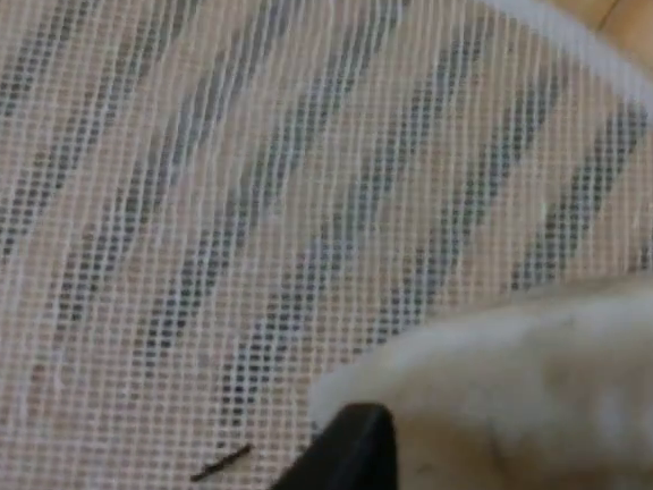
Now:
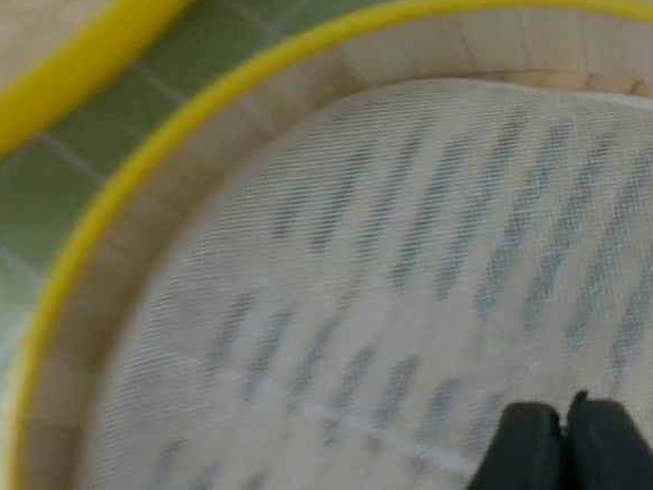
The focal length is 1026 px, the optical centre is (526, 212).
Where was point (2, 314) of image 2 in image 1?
out of view
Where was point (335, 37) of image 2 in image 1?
out of view
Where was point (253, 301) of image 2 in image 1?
out of view
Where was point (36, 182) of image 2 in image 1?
out of view
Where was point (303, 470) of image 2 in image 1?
out of view
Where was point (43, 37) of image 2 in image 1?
out of view
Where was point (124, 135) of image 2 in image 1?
out of view
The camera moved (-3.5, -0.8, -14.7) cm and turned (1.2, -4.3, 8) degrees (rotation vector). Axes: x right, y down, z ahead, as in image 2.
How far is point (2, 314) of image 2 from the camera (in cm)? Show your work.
Match in image 1: out of view, so can't triangulate
Depth ~ 34.4 cm
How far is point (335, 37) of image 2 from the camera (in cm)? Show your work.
Match in image 1: out of view, so can't triangulate
Depth ~ 28.1 cm
